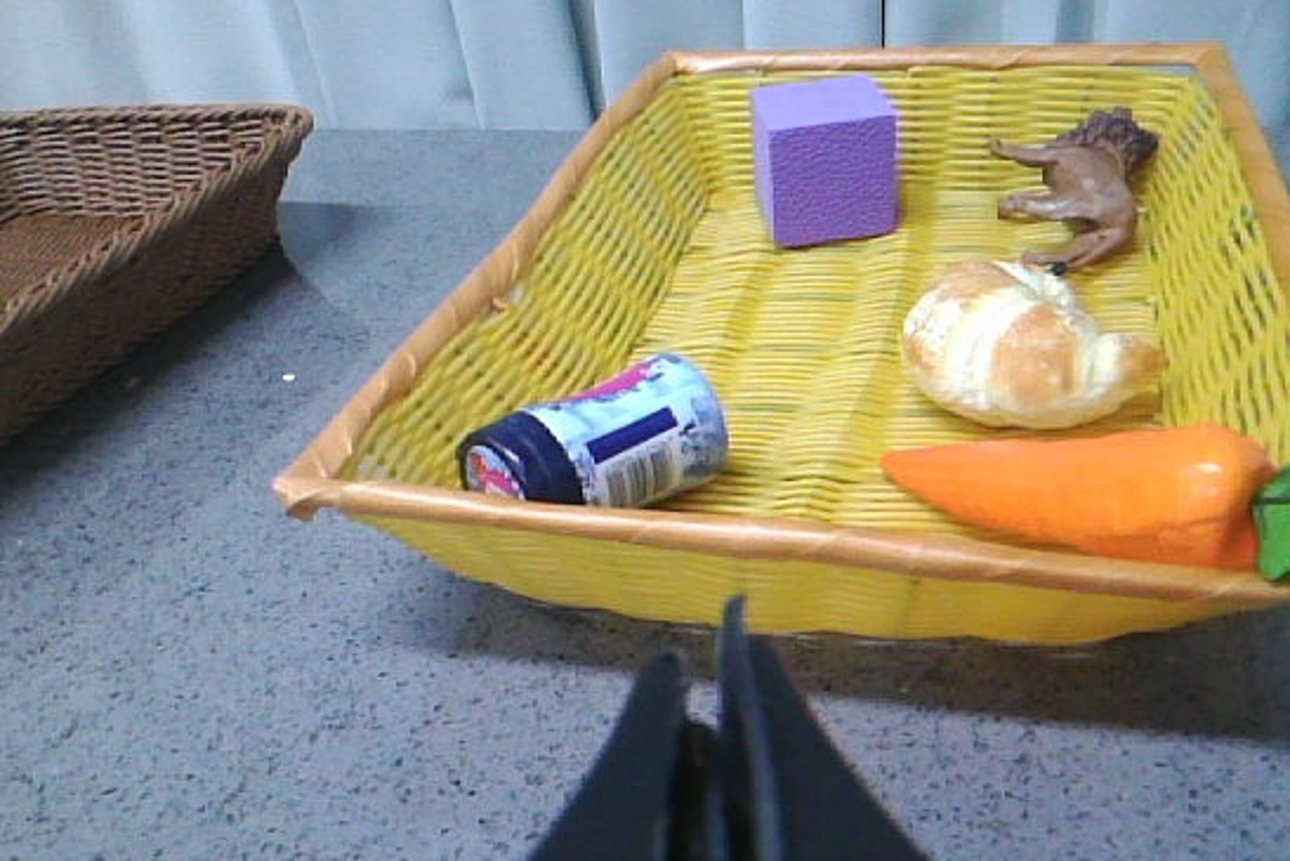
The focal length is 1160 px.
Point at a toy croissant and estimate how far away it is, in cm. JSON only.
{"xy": [1027, 343], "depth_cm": 40.2}
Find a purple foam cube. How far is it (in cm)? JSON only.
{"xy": [821, 159], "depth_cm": 53.8}
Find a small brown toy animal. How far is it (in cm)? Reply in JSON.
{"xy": [1078, 182], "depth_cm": 52.8}
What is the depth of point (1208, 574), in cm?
27.6
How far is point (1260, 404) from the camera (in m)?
0.357
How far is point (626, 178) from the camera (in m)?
0.558
